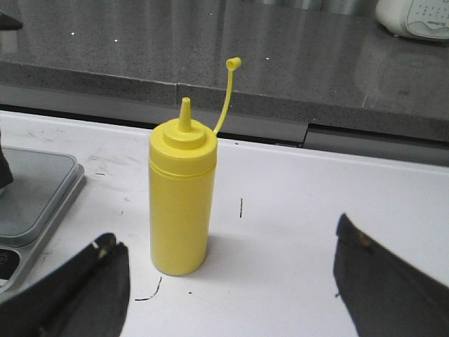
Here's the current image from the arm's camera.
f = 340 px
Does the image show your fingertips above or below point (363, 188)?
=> below
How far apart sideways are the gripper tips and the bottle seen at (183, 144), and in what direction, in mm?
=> left 37 mm
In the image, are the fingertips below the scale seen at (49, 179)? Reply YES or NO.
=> YES
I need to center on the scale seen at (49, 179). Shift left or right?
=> left
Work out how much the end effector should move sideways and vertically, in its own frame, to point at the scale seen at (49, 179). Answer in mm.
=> left 219 mm; down 102 mm
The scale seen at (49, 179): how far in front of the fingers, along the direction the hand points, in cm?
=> 29.5 cm
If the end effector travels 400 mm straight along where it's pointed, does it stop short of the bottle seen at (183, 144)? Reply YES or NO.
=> NO
